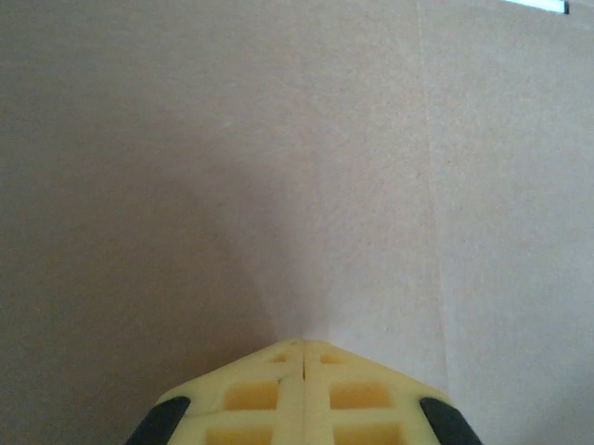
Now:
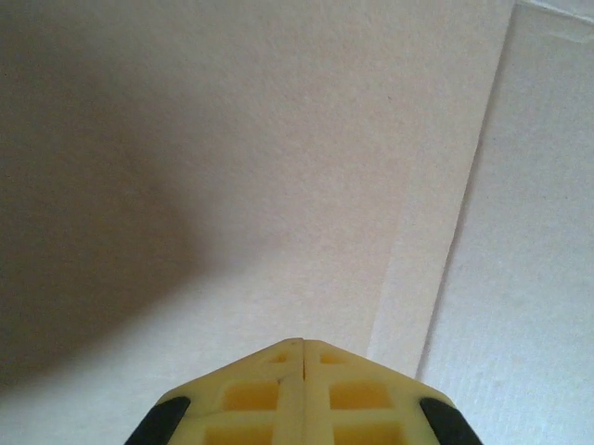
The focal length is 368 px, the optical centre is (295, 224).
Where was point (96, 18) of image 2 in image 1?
out of view
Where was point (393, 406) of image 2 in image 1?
on the gripper
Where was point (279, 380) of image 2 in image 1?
on the gripper
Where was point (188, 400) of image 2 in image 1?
on the gripper
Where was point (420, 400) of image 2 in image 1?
on the gripper
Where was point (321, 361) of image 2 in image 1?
on the gripper
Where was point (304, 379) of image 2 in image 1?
on the gripper
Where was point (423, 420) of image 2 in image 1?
on the gripper
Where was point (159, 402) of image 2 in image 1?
on the gripper
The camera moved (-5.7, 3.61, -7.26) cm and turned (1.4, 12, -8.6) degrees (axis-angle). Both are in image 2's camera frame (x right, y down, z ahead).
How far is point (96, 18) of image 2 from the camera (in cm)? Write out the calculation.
Match in image 1: out of view, so can't triangulate
Depth: about 9.7 cm
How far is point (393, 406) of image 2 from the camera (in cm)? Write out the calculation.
Match in image 1: it moves with the camera, so can't triangulate
Depth: about 6.3 cm
